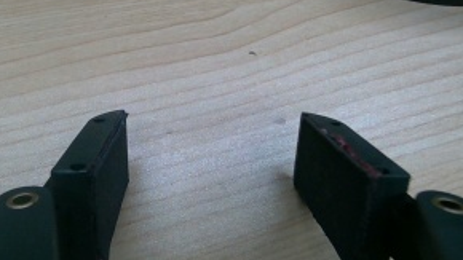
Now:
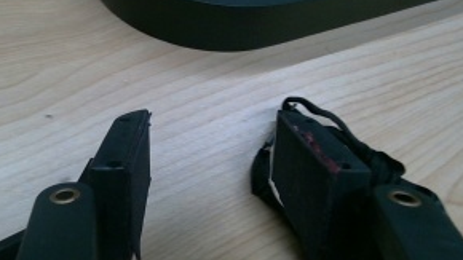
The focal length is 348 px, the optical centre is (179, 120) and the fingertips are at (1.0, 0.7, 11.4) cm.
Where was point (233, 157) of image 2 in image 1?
out of view
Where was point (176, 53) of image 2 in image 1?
[386, 2]
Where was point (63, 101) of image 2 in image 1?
[265, 39]
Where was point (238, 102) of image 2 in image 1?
out of view
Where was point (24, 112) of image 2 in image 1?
[226, 46]
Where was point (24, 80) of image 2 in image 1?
[221, 15]
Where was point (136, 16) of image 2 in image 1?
out of view
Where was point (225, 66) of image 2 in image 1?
[449, 20]
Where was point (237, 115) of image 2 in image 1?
out of view
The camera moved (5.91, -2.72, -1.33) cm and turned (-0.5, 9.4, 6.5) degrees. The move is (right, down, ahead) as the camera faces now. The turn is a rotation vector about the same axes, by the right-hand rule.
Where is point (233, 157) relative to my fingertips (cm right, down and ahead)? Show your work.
Same point in image 1: out of view, so can't triangulate
Depth by eye ≈ 14.7 cm
Right of the camera = (x − centre x) × depth ÷ focal length = (233 − 179) × 14.7 ÷ 348 = 2.3 cm
Down from the camera = (y − centre y) × depth ÷ focal length = (157 − 120) × 14.7 ÷ 348 = 1.6 cm
From the fingertips = (right, down, depth) − fingertips = (2.3, 1.6, 14.7) − (1.0, 0.7, 11.4) = (1.3, 0.9, 3.3) cm
Between the fingers? no
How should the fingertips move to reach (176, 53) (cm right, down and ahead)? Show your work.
Same point in image 1: (386, 2)
Lens distortion: small
Without the rotation = (386, 2) rotated by (0.5, -9.4, -6.5) degrees = (302, -10)
Parallax in x = 302 − 176 = 126 px
Pixels from centre = 302 − 179 = 123 px
Depth = (focal length × move right − pixels from centre × move ahead) ÷ parallax = (348 × 5.91 − 123 × (-1.33)) ÷ 126 = (2056.68 − (-163.59)) ÷ 126 = 2220.27 ÷ 126 = 17.6 cm
Right of the camera = (x − centre x) × depth ÷ focal length = (176 − 179) × 17.6 ÷ 348 = -0.2 cm
Down from the camera = (y − centre y) × depth ÷ focal length = (53 − 120) × 17.6 ÷ 348 = -3.4 cm
From the fingertips = (right, down, depth) − fingertips = (-0.2, -3.4, 17.6) − (1.0, 0.7, 11.4) = (-1.2, -4.1, 6.2) cm
Between the fingers? no
